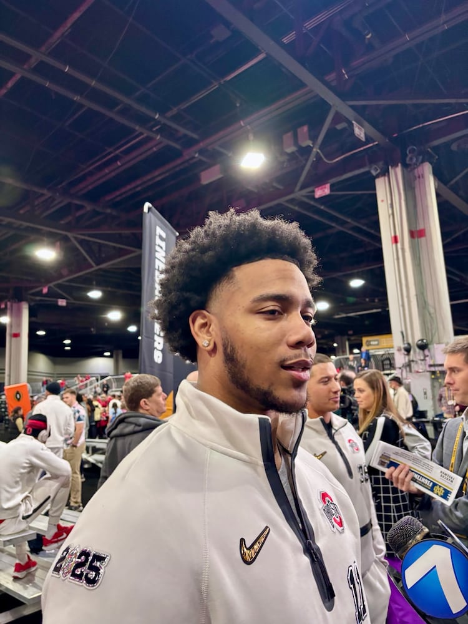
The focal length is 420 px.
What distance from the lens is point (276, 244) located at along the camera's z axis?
3.69 feet

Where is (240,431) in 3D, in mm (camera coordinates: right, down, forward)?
(13, 241, 845)

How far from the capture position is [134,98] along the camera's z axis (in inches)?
230

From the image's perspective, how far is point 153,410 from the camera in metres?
3.20

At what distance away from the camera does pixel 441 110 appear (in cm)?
641

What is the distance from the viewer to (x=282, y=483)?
2.94ft

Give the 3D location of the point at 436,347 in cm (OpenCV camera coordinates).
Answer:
(296, 52, 611)

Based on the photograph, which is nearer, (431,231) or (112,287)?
(431,231)

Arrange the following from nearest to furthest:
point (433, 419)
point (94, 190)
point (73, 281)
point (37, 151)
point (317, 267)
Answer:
point (317, 267), point (433, 419), point (37, 151), point (94, 190), point (73, 281)

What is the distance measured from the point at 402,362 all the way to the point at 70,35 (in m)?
6.31

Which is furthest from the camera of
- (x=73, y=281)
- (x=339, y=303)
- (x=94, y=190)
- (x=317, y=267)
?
(x=339, y=303)

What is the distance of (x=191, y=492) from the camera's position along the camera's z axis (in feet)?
2.43

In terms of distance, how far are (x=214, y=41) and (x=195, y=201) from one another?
397 cm

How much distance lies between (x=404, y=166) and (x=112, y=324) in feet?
52.6

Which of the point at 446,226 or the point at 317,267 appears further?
the point at 446,226

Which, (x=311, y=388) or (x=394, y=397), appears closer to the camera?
(x=311, y=388)

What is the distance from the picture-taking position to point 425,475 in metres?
1.99

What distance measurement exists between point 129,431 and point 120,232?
23.8 feet

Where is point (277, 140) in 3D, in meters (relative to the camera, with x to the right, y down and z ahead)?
(0.70, -2.75, 6.69)

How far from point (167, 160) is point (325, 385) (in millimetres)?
6275

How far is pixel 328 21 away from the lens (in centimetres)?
480

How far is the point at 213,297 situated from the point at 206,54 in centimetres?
535

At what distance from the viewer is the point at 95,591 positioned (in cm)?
62
